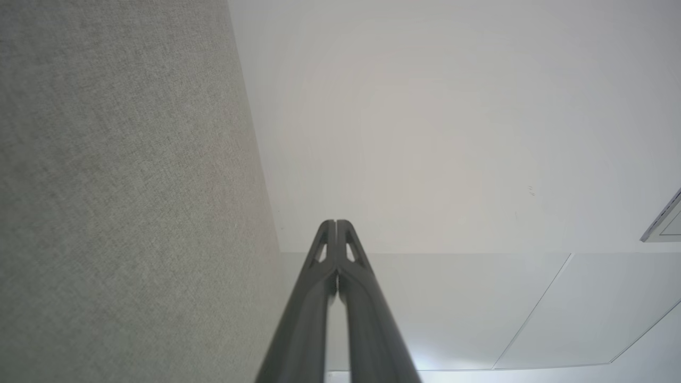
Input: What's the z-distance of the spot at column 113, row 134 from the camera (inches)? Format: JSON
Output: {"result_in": 5.6}
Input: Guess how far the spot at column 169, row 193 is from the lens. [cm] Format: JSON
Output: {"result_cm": 18.8}
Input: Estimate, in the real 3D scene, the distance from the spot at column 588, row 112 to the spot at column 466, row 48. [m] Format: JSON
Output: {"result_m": 0.282}
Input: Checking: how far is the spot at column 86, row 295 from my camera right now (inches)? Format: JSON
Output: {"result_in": 5.0}
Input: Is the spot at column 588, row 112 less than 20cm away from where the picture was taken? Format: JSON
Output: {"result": false}
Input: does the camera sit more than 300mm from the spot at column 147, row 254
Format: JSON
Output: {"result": false}
